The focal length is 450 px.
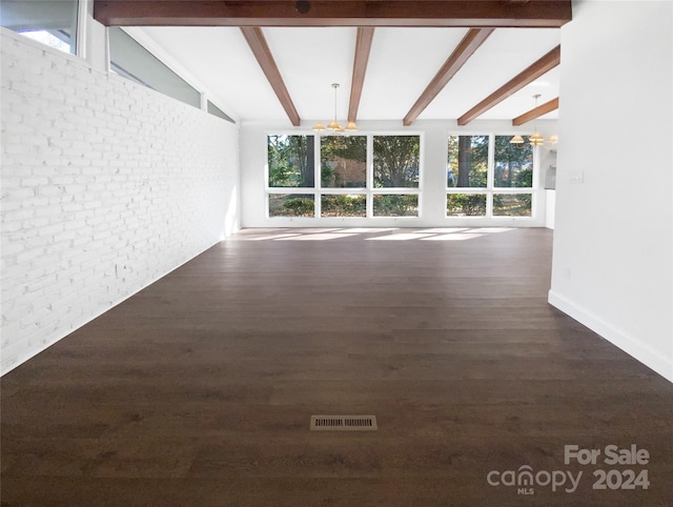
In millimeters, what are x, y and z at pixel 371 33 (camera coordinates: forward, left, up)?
(4809, -376, 2353)

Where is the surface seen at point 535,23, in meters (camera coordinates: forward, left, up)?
(4.04, -1.79, 2.06)

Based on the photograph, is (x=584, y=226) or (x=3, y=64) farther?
(x=584, y=226)

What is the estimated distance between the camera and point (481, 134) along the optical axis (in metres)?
11.0

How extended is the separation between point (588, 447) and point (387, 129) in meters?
9.76

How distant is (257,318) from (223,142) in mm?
6029

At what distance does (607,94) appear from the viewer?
3.32 m

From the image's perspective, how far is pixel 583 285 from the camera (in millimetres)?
3693

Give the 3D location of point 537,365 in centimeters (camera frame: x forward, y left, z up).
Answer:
(286, -128, -71)

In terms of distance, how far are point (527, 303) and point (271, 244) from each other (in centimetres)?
504

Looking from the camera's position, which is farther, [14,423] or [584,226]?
[584,226]

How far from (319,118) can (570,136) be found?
7.60 metres

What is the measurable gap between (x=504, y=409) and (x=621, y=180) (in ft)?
6.36

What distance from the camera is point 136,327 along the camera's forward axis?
142 inches

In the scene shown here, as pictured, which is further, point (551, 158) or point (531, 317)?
point (551, 158)

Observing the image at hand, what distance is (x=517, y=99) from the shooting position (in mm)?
8648

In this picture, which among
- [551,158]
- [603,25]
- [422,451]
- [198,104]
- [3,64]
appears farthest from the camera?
[551,158]

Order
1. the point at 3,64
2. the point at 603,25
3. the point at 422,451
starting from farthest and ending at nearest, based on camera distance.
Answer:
the point at 603,25 → the point at 3,64 → the point at 422,451

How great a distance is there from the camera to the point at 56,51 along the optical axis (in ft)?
10.9

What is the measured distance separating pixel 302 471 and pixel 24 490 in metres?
1.05

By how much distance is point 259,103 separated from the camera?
8922 mm

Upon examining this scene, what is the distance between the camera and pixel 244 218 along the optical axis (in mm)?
11203

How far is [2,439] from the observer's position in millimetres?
2029
